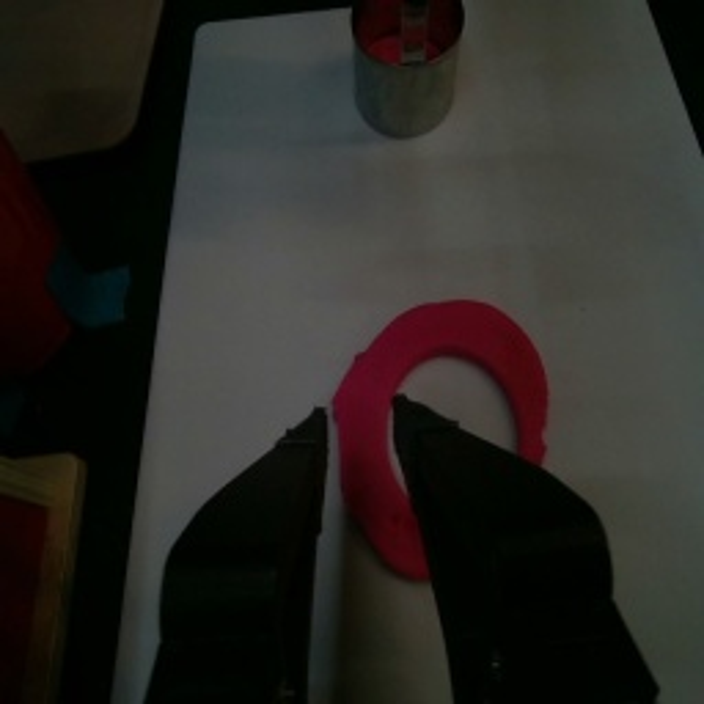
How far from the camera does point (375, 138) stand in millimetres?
234

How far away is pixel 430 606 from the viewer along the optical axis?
6.06 inches

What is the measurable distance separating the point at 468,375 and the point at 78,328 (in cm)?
18.1

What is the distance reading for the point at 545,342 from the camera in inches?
7.52

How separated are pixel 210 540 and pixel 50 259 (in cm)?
16.4

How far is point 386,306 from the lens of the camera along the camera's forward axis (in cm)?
20.2

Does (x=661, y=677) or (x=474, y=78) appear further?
(x=474, y=78)

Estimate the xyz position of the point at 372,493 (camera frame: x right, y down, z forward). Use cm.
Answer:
(0.7, 3.9, 16.4)

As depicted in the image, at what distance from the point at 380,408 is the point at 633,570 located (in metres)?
0.103

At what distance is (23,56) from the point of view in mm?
260

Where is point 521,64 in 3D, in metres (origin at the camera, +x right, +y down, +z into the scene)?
(0.095, -0.126, 0.243)

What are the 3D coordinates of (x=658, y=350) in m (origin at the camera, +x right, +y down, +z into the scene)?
(0.132, -0.002, 0.185)

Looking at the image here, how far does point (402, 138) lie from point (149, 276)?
0.465ft

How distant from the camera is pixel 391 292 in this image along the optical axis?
20.5 centimetres

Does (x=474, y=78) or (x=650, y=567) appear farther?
(x=474, y=78)

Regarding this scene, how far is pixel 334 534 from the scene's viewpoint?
16.4 centimetres

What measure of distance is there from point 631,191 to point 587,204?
0.023 m

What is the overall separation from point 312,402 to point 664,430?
0.474ft

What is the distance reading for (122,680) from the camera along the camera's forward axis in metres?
0.152

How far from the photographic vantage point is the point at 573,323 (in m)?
0.193

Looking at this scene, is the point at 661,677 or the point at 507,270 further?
the point at 507,270
